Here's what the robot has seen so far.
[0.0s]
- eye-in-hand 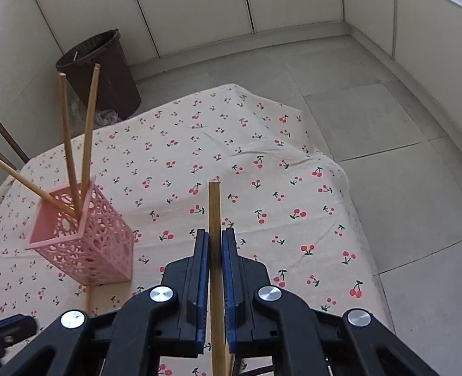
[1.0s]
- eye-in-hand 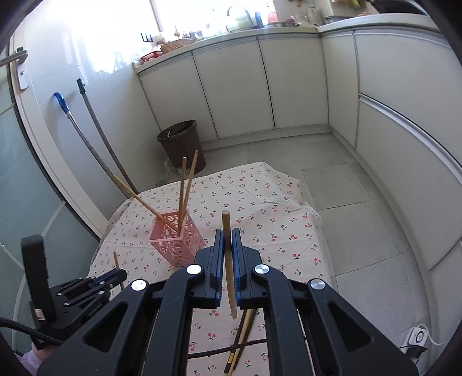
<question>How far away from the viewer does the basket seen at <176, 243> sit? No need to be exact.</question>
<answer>295 millimetres.</answer>
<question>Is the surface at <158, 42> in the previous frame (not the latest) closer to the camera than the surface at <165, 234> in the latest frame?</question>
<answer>No.</answer>
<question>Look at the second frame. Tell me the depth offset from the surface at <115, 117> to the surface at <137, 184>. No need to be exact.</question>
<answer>161 millimetres.</answer>
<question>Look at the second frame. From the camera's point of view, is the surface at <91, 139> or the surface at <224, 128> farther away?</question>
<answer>The surface at <224, 128>.</answer>
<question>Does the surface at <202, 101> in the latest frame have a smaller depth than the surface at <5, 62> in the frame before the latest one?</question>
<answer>No.</answer>
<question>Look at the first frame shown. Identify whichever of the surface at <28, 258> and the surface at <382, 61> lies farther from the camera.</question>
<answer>The surface at <382, 61>.</answer>
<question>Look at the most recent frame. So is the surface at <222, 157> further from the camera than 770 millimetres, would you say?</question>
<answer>Yes.</answer>
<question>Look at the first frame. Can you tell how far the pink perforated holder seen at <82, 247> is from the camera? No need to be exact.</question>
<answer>233 millimetres.</answer>
